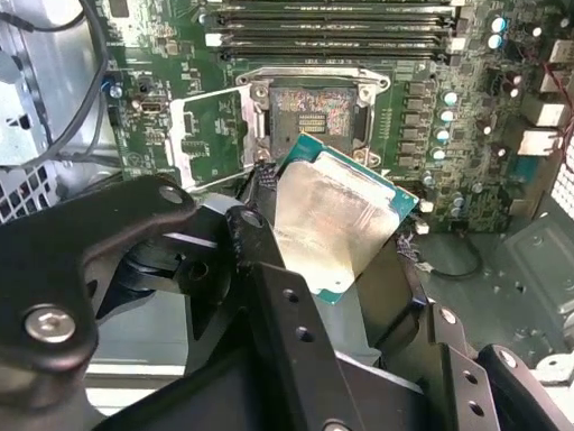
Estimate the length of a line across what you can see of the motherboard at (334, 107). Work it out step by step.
Physical span: about 29.9 cm
Edges: (109, 107), (564, 107)
Apparent span = 564 - 109 = 455 px
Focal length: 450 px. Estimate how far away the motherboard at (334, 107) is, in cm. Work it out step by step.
Distance = focal length * physical span / apparent span = 450 * 29.9 / 455 = 29.6 cm
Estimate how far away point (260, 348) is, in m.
0.08
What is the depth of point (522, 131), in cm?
28.8
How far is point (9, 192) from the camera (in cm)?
30.0
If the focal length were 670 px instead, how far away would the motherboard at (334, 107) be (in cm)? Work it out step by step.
Distance = focal length * physical span / apparent span = 670 * 29.9 / 455 = 44.0 cm
